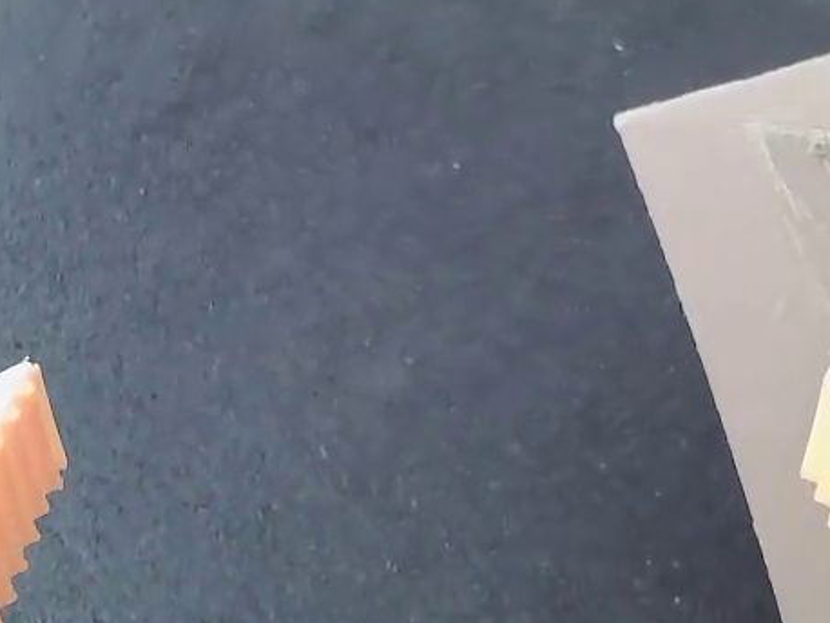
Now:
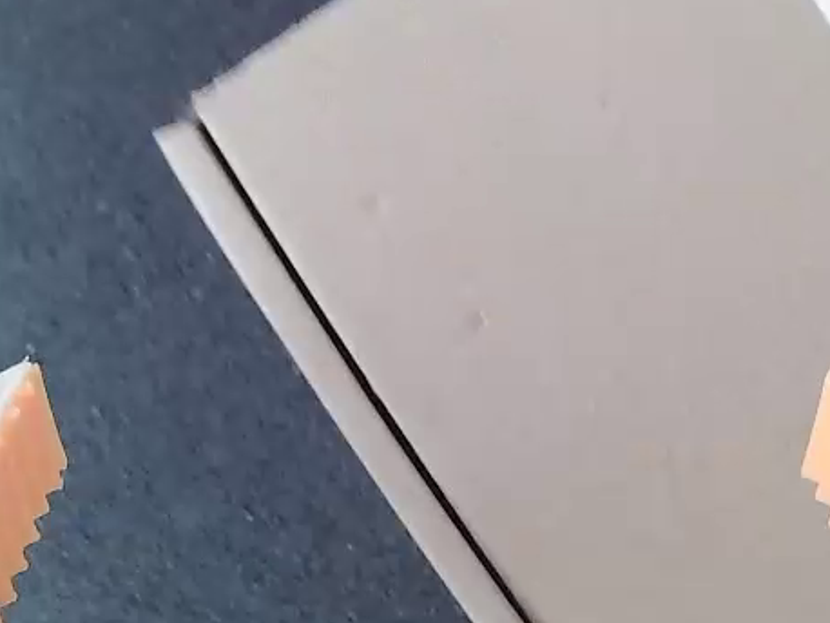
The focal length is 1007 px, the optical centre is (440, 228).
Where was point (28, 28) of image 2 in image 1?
[447, 398]
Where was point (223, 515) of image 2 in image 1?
out of view
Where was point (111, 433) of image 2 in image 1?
out of view
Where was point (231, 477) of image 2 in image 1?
out of view
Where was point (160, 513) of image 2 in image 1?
out of view
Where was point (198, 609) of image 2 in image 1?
out of view
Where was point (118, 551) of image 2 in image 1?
out of view
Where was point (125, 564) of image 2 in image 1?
out of view
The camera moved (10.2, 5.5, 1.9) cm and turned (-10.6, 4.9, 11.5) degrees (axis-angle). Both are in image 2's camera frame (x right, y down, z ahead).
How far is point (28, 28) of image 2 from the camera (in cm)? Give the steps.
Match in image 1: (447, 398)
Lens distortion: too large to triangulate
Depth by eye ≈ 26.2 cm
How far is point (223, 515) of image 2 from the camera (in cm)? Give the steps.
Match in image 1: out of view, so can't triangulate
Depth by eye ≈ 23.5 cm
